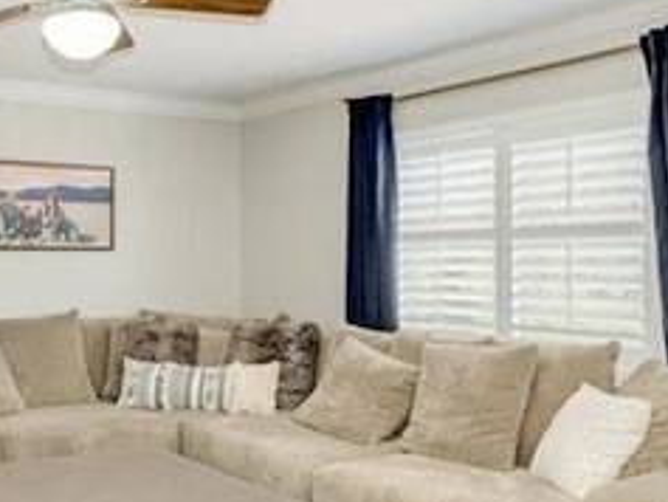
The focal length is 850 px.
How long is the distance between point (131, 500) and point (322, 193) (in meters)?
3.07

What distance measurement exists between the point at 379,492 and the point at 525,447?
2.45 ft

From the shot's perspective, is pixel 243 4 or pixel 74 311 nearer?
pixel 243 4

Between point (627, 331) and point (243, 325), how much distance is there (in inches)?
76.5

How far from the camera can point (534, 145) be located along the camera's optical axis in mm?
4614

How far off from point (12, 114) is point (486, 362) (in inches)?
123

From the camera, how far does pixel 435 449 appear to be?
3.84m

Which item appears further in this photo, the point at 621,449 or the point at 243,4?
the point at 621,449

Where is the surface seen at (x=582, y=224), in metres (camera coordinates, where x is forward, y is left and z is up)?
(4.42, -1.09, 0.12)

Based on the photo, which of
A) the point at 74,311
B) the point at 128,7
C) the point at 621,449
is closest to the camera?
the point at 128,7

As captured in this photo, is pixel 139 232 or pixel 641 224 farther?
pixel 139 232

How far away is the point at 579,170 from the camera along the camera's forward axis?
4430mm

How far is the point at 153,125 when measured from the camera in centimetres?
576

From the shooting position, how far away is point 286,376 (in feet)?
15.7

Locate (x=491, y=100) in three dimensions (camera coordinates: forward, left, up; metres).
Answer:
(4.74, -0.75, 0.77)

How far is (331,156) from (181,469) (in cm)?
271

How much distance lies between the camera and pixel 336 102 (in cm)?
553

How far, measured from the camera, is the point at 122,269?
220 inches

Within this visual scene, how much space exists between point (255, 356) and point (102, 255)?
138cm

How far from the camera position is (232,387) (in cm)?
469

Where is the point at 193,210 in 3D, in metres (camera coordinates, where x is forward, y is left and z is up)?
(5.99, 1.01, 0.29)

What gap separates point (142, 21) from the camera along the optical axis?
12.8ft

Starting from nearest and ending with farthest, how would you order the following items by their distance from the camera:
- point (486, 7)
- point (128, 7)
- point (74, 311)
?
1. point (128, 7)
2. point (486, 7)
3. point (74, 311)
